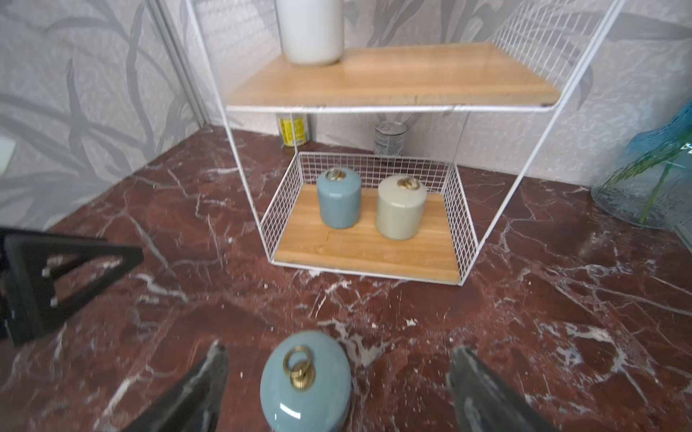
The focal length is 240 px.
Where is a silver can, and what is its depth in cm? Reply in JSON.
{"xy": [390, 131], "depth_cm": 57.2}
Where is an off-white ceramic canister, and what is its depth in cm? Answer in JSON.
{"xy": [311, 20], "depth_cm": 26.0}
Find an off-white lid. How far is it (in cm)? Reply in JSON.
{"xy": [402, 191], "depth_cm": 36.2}
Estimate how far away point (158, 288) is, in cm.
38.2
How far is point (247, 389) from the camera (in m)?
0.29
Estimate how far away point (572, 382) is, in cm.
28.0
